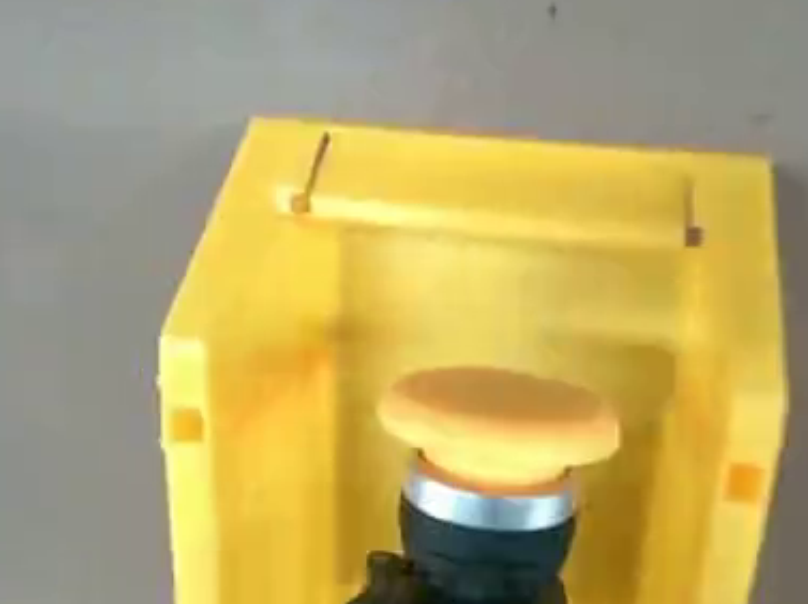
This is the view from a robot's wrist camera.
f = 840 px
Q1. Determine the length of the orange-yellow cap at pixel <494, 427>. [centimeters] Round it. Write numbers in words.
A1. Four centimetres

Q2. Depth-wise, which is further back, the orange-yellow cap at pixel <494, 427> or the yellow box at pixel <247, 457>?
A2. The yellow box

